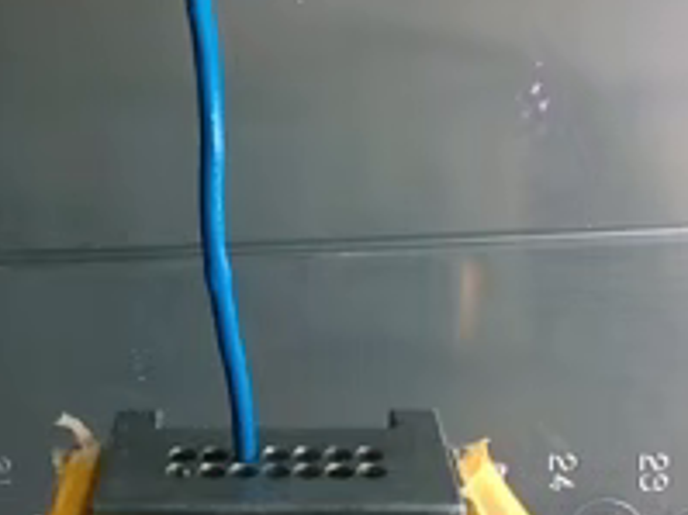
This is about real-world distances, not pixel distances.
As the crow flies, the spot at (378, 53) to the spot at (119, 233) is 7.3 cm.
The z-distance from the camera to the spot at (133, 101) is 24.2 cm.
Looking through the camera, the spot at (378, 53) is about 23.6 cm away.
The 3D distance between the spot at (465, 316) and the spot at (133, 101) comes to 9.1 cm.
